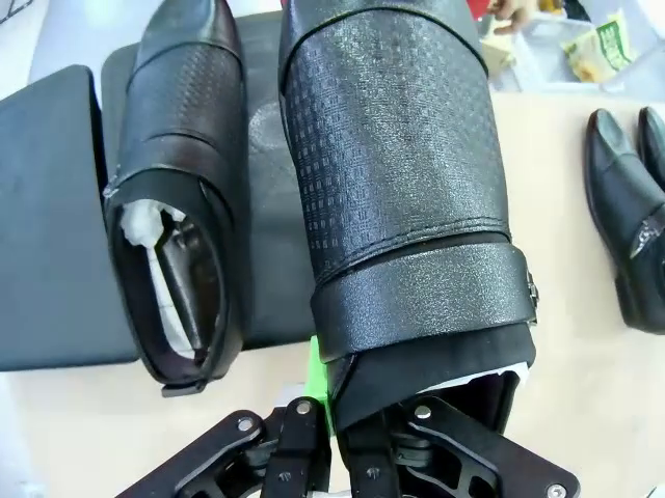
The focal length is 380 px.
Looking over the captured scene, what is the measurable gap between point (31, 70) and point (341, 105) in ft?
6.76

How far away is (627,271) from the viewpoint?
33.0cm

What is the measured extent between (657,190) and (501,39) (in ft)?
3.64

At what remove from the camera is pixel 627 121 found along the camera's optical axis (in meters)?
0.38

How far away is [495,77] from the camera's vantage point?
1286mm

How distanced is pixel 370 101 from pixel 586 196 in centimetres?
39.2

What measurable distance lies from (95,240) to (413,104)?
0.863 feet

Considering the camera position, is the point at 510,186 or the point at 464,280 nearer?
the point at 464,280

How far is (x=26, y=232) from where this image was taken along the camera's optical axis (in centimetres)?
24.7

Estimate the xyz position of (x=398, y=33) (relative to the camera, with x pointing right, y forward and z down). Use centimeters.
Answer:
(1.9, 9.7, -6.5)

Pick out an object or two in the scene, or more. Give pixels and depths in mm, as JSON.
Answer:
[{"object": "glossy black leather shoe", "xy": [182, 187], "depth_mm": 165}, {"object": "textured black shoe", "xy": [394, 165], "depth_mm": 97}]

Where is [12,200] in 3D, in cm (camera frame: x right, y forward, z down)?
(-28.0, 24.0, -4.7)

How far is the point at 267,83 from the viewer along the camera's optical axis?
24.8 cm

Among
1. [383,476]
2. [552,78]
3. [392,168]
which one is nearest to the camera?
[383,476]

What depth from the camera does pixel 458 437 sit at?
84mm

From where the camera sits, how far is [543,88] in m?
1.24

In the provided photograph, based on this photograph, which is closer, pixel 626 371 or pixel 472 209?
pixel 472 209

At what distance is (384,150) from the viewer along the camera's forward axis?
97mm
